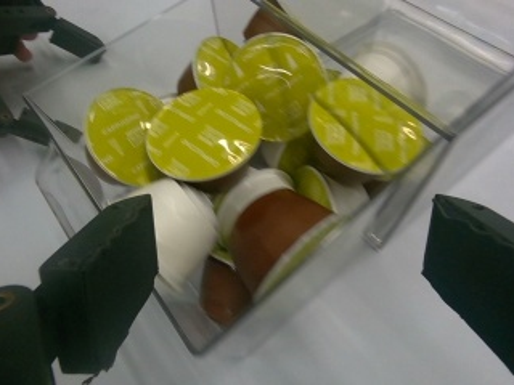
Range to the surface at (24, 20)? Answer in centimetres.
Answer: Depth: 26.7 cm.
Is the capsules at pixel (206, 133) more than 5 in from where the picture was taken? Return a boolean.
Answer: True
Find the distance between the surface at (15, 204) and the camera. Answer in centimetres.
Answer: I'd say 24.7 cm.
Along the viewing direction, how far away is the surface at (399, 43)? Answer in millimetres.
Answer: Estimated at 302 mm.
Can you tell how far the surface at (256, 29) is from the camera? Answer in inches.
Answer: I'd say 7.9 in.
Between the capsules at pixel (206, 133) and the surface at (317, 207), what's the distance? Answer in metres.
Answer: It's about 0.061 m.
